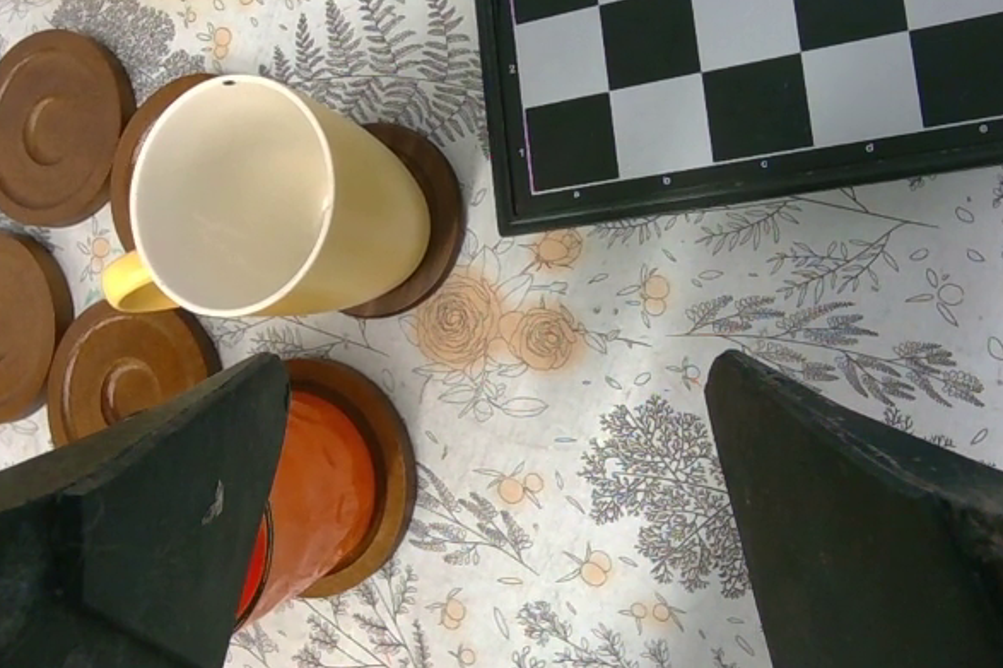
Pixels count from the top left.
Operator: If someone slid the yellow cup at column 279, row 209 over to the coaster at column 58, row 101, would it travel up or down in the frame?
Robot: Up.
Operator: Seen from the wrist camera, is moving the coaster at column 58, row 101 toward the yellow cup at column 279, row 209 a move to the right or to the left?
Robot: Right.
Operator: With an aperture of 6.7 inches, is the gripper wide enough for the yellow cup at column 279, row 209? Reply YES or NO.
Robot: YES.
